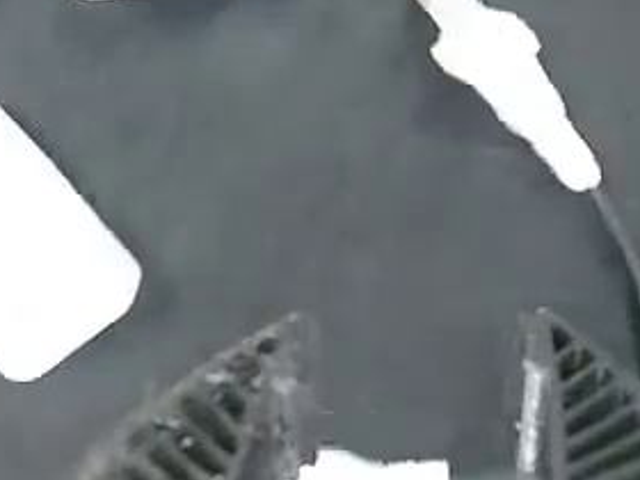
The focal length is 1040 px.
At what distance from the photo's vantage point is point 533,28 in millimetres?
213

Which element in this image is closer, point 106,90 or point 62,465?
point 106,90

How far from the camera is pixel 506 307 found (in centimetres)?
23.3

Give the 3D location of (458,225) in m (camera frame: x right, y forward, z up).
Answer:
(0.030, 0.225, 0.003)

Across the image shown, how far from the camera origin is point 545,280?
0.760ft

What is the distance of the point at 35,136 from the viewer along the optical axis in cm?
21.0

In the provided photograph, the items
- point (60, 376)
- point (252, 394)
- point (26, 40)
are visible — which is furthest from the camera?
point (60, 376)

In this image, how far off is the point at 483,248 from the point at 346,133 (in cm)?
4.1

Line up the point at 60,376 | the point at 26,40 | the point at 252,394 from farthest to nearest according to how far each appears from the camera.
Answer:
1. the point at 60,376
2. the point at 26,40
3. the point at 252,394

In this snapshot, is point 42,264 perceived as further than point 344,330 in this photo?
No

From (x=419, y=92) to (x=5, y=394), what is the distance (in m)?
0.108

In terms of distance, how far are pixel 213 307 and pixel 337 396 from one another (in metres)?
0.035

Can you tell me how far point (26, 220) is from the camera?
205mm

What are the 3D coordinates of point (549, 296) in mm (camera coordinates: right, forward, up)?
(52, 233, -13)

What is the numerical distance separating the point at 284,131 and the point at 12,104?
0.053 metres

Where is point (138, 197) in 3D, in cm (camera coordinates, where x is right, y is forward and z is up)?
(-3.7, 21.6, 0.9)

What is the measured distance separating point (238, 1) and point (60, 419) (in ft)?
0.320

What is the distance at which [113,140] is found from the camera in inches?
8.36

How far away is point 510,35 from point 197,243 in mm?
78

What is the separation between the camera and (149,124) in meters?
0.212

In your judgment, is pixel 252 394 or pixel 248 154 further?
pixel 248 154

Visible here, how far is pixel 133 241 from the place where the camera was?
0.219 m

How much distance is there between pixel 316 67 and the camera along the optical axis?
0.211 meters
